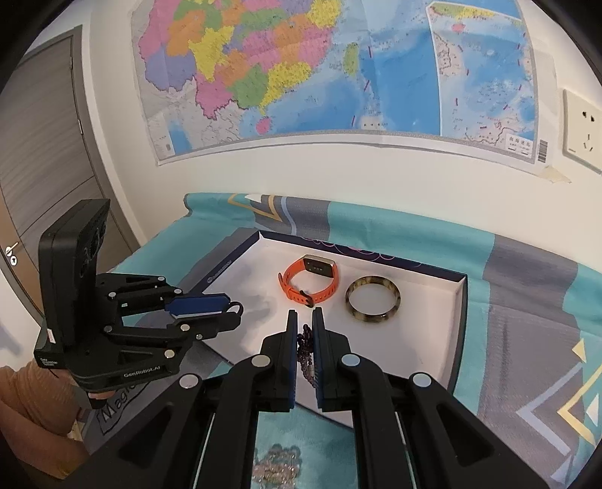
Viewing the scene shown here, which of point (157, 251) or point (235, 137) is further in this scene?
point (157, 251)

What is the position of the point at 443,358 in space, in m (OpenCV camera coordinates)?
(0.133, 0.094, 0.176)

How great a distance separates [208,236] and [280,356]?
1.351 feet

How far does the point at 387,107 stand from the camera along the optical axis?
0.751 feet

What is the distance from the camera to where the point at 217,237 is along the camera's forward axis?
431 millimetres

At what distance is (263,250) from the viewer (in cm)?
35.5

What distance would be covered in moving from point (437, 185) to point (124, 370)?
36.6 cm

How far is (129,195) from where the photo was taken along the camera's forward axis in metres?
1.015

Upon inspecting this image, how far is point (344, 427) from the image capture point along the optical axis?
14.8 cm

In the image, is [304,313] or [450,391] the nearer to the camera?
[450,391]

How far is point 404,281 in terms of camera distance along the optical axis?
0.830 ft

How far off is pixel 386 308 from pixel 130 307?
253mm

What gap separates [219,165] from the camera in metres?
0.461

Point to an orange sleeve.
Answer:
[26, 406]

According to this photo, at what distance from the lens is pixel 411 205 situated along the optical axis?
0.294 m

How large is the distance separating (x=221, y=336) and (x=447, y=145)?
0.356m

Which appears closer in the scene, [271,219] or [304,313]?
[304,313]

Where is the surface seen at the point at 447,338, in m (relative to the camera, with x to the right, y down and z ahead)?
(0.146, 0.079, 0.190)
